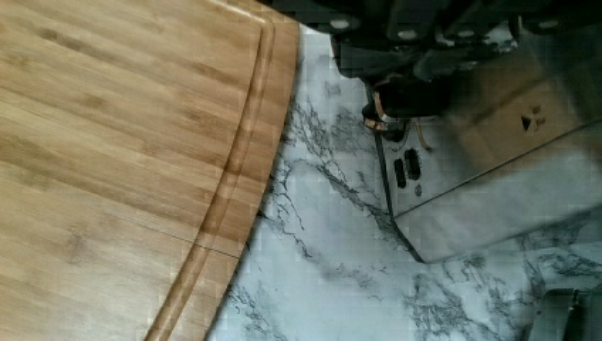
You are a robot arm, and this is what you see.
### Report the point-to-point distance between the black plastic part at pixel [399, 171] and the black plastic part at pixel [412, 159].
1.6 centimeters

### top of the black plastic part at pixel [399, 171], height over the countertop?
4.9 centimeters

